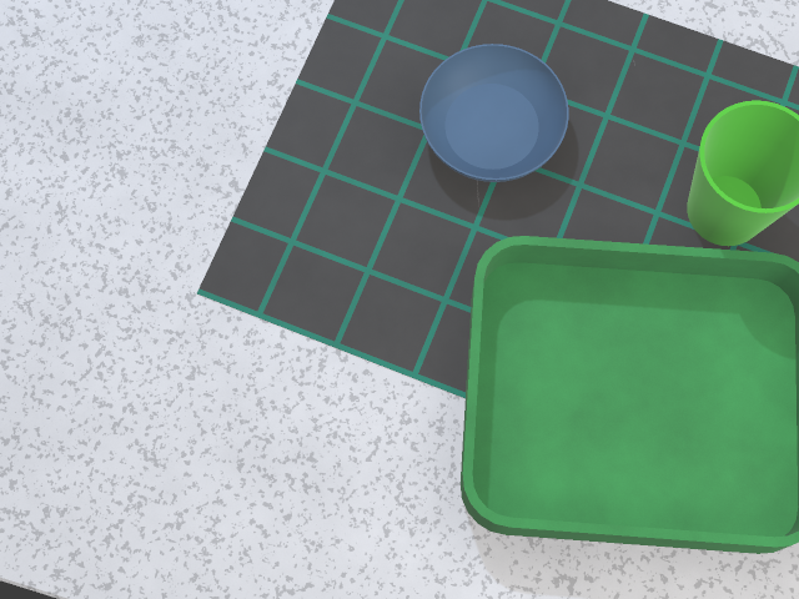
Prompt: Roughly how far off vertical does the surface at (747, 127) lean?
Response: 7°

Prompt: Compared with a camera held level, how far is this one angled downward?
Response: 73°

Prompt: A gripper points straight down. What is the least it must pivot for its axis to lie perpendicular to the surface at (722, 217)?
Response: 83°

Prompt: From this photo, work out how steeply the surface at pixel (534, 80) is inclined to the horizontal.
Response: 50°

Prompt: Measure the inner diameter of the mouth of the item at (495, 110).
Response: 4 inches

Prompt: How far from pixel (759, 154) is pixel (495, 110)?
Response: 8 inches

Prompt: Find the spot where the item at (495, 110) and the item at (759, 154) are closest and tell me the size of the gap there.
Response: 4 inches

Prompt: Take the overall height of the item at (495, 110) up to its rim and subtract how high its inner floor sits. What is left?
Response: 1 inch

